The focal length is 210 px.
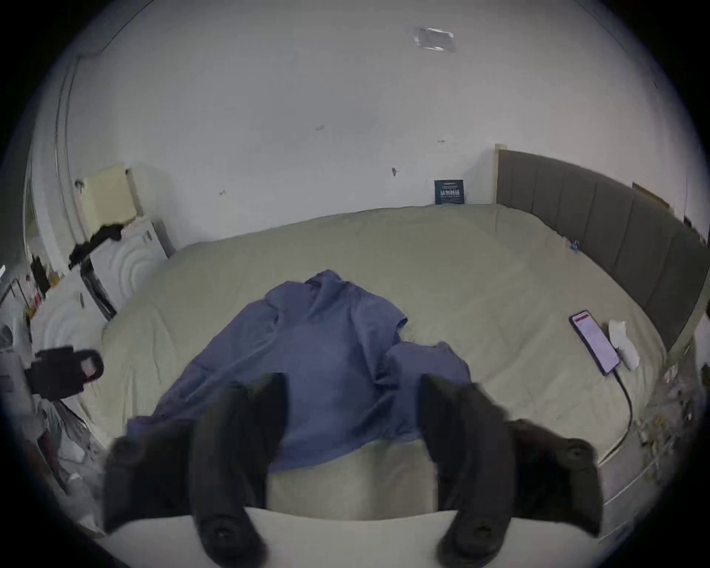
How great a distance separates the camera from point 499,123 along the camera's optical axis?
762 mm

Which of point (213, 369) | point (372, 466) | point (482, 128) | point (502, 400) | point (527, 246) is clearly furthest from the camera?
point (482, 128)

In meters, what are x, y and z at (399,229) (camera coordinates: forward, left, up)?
(0.759, -0.165, 0.206)

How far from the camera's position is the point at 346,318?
0.394m

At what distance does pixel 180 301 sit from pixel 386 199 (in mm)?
1055

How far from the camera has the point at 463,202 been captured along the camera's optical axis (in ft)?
3.465

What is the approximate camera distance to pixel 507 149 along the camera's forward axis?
2.585 ft

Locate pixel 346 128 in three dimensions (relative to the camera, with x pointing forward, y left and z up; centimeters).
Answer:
(85.1, 4.4, 76.8)

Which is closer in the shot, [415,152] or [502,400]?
[502,400]

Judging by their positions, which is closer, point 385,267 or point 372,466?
point 372,466

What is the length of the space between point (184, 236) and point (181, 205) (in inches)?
8.92

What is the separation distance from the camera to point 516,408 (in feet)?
0.705

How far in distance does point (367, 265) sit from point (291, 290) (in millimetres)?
219

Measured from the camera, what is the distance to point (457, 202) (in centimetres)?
106.0

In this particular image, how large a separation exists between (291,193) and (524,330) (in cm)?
114.3

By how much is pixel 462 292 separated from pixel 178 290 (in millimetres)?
944

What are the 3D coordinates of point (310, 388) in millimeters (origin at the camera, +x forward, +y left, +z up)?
(290, 68, -157)

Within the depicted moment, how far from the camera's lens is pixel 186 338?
0.413 meters

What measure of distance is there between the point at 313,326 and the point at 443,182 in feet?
3.452

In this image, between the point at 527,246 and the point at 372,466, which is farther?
the point at 527,246

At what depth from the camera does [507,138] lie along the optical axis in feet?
2.644

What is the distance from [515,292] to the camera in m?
0.393

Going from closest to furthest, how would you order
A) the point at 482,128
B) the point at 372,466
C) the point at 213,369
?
the point at 372,466, the point at 213,369, the point at 482,128
